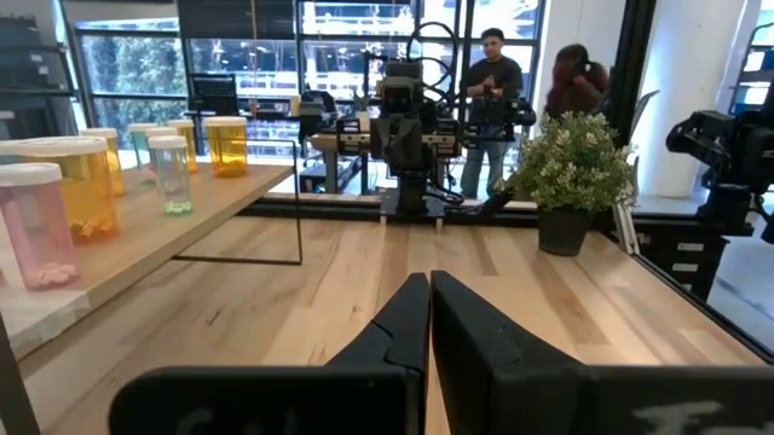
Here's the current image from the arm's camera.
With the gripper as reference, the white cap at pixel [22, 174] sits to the left.
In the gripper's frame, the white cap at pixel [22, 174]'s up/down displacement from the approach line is 1.3 cm up.
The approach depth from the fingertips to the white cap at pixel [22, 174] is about 8.7 cm.
